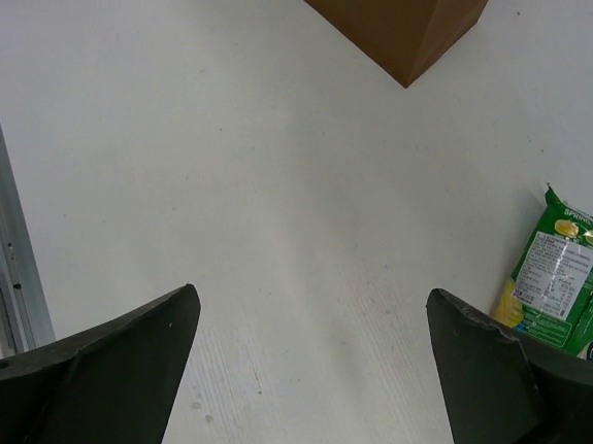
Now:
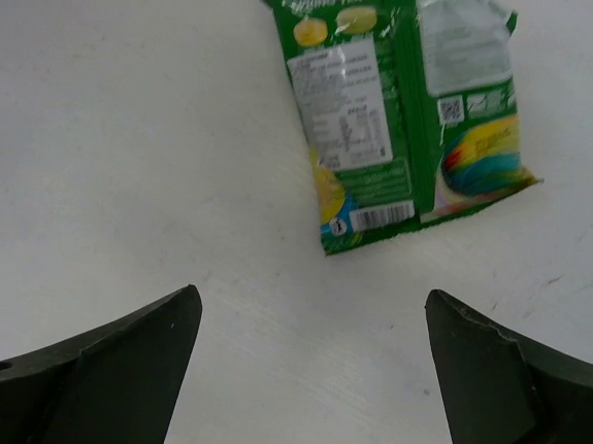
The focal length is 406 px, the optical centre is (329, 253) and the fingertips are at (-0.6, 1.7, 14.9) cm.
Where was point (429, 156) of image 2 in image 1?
[587, 333]
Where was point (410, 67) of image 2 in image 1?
out of view
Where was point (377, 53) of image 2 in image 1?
out of view
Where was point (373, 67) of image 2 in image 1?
[589, 267]
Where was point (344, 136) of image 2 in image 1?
[546, 290]
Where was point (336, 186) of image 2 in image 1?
[518, 313]
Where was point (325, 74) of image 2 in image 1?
[560, 252]
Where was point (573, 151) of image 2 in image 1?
out of view
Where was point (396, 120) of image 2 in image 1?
[582, 302]
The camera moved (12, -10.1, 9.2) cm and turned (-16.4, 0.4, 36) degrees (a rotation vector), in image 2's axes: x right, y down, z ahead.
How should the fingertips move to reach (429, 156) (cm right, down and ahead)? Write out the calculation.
Same point in image 1: (587, 333)
Lens distortion: small
Corrected for the turn = (587, 333) rotated by (16.4, -0.4, -36) degrees = (555, 51)
Disparity in x = 555 - 429 = 126 px
Pixels from centre = 555 - 329 = 226 px
Depth = (focal length × move right - pixels from centre × move ahead) / disparity = (406 × 12 - 226 × 9.2) / 126 = (4872 - 2079.2) / 126 = 2792.8 / 126 = 22.2 cm
Right of the camera = (x - centre x) × depth / focal length = (429 - 329) × 22.2 / 406 = 5.5 cm
Down from the camera = (y - centre y) × depth / focal length = (156 - 253) × 22.2 / 406 = -5.3 cm
Offset = (right, down, depth) - fingertips = (5.5, -5.3, 22.2) - (-0.6, 1.7, 14.9) = (6.1, -7.0, 7.3) cm
Between the fingers? no
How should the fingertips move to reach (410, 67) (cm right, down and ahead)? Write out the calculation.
Same point in image 1: out of view, so can't triangulate
Depth ≈ 19.3 cm
Right of the camera = (x - centre x) × depth / focal length = (410 - 329) × 19.3 / 406 = 3.9 cm
Down from the camera = (y - centre y) × depth / focal length = (67 - 253) × 19.3 / 406 = -8.8 cm
Offset = (right, down, depth) - fingertips = (3.9, -8.8, 19.3) - (-0.6, 1.7, 14.9) = (4.5, -10.5, 4.4) cm
Between the fingers? no
